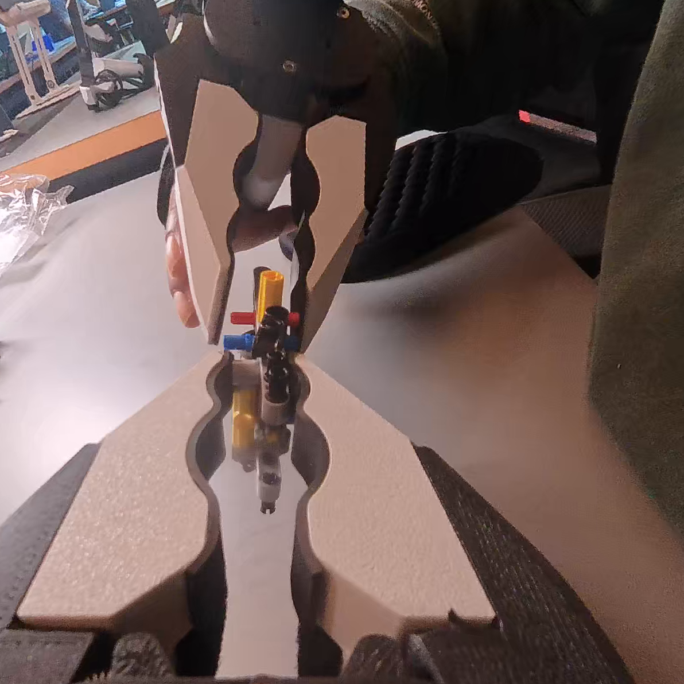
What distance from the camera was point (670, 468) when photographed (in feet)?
0.568

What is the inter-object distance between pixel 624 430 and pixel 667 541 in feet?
0.136

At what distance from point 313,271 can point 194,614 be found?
127 millimetres

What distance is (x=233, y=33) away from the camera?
0.192 metres

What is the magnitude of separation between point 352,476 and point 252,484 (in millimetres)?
142

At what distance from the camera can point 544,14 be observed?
0.331m

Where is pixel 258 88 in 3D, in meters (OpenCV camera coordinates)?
(-0.037, -0.100, 0.198)

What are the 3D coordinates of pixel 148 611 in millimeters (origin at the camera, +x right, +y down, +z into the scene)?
(-27, 38, 56)

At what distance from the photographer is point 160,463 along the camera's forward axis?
0.083 m

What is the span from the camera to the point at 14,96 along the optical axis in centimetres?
251.1

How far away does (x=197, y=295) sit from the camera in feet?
0.527

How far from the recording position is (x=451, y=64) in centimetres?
31.7

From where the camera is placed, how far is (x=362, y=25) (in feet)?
0.715

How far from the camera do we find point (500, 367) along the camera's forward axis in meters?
0.245

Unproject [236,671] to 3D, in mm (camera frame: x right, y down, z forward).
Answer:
(-39, 122, 151)

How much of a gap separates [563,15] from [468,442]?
0.273 metres
